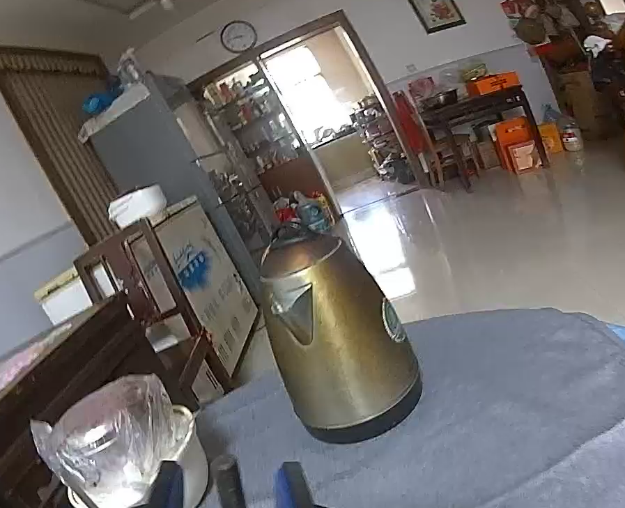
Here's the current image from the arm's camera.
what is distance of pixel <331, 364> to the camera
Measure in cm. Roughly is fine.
41 centimetres
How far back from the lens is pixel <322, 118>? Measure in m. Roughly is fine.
4.64 metres
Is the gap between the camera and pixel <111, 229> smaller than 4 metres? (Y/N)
Y
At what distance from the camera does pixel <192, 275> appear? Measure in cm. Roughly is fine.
209 centimetres
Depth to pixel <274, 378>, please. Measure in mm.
643 millimetres
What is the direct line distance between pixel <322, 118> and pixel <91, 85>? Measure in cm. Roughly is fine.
243 centimetres
